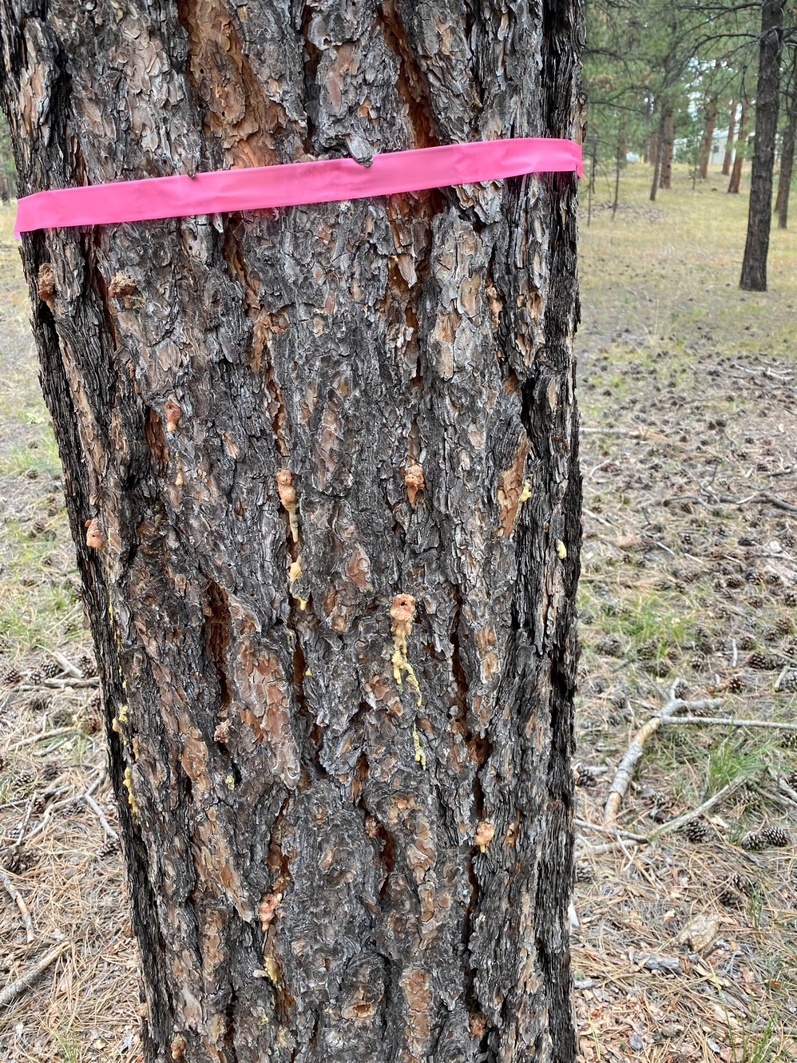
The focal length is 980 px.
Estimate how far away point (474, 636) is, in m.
0.868
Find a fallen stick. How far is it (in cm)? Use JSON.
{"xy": [640, 747], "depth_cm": 171.4}
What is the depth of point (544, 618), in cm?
92.0
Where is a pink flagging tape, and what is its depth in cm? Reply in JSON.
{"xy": [295, 184], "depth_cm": 76.2}
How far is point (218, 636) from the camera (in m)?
0.848
